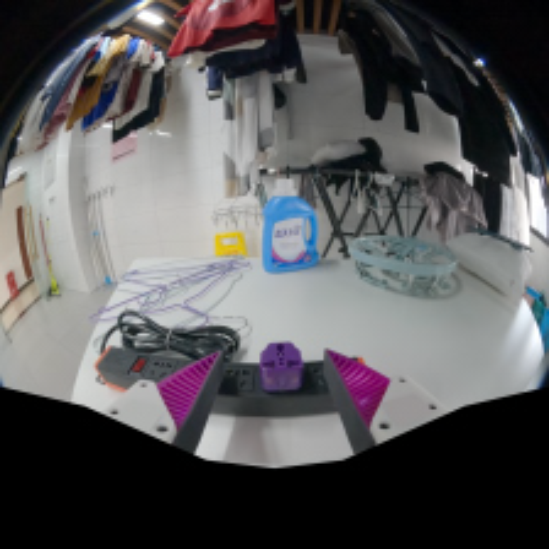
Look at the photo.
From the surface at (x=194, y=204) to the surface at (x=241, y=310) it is 1.6m.
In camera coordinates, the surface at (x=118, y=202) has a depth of 1.7m.
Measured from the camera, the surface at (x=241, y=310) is 0.4m away.
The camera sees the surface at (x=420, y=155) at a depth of 1.3m.
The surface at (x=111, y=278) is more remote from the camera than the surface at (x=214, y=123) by 0.7m.
